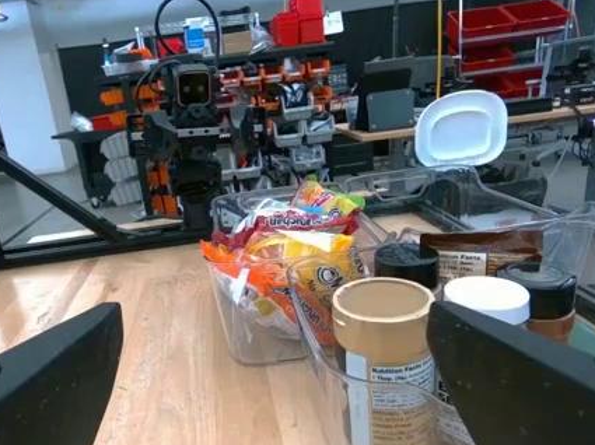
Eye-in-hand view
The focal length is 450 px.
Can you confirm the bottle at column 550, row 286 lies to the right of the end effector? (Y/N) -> Y.
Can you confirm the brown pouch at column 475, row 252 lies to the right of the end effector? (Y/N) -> Y.
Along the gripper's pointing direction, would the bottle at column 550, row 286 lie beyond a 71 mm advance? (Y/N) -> Y.
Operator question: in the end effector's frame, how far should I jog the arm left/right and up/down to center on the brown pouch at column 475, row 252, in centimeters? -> Right 16.2 cm, then down 6.3 cm.
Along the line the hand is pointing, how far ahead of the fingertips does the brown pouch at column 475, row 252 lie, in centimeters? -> 20.3 cm.
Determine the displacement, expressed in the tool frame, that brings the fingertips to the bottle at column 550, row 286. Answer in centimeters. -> Right 18.0 cm, then down 6.3 cm, then forward 14.7 cm.
